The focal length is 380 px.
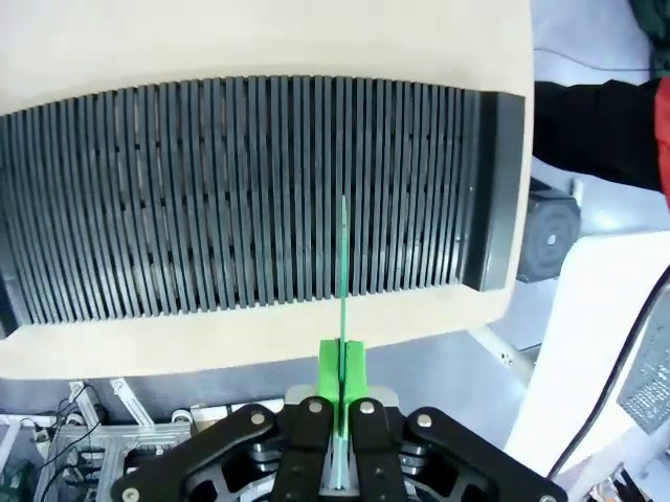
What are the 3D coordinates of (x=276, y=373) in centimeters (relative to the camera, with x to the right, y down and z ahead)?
(-22.8, 45.0, 143.7)

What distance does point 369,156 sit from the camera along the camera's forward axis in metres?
0.279

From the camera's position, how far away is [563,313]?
17.73 inches

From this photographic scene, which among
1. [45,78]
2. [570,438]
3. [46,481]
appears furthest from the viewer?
[46,481]

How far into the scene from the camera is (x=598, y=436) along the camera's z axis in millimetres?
697

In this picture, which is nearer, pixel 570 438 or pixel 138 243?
pixel 138 243

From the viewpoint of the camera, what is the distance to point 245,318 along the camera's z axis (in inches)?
12.65

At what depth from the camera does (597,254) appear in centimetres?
43.2

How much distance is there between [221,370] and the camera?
136.8 cm

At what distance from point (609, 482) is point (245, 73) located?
6047 millimetres

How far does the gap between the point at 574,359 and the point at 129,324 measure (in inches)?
24.35

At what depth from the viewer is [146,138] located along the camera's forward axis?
23.0 cm

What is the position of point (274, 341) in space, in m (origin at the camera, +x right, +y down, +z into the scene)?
(-0.055, 0.074, 0.337)

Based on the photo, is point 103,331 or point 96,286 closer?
point 96,286

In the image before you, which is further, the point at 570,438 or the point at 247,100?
the point at 570,438

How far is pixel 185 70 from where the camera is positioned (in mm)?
240

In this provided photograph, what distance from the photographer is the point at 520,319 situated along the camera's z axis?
1.570 meters

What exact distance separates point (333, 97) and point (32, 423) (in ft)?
5.993

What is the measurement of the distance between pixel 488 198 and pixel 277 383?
133.2cm

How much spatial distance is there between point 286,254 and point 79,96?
0.202 meters

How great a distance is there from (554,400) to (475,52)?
556 mm

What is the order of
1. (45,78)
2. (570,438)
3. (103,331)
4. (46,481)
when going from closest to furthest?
1. (45,78)
2. (103,331)
3. (570,438)
4. (46,481)

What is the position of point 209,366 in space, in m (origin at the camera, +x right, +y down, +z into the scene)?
(-0.117, 0.099, 0.330)
